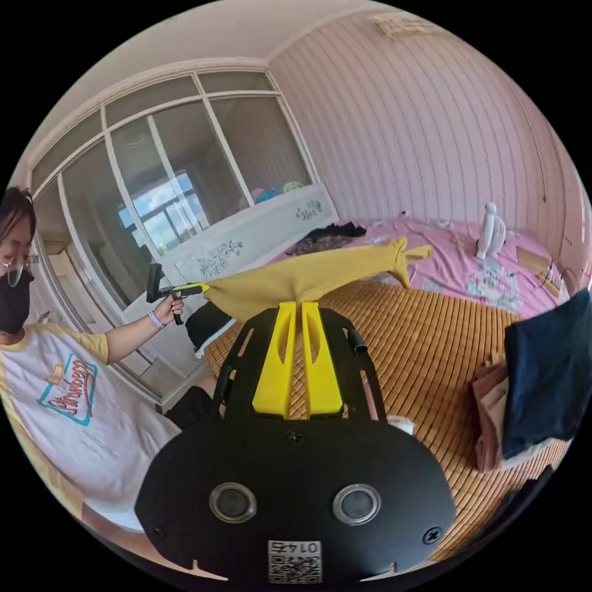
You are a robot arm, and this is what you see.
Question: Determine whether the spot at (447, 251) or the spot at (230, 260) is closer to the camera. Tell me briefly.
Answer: Going with the spot at (447, 251).

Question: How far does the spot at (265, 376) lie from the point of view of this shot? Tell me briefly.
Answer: Looks like 69 millimeters.

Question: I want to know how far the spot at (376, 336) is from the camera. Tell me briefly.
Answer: Roughly 591 millimeters.

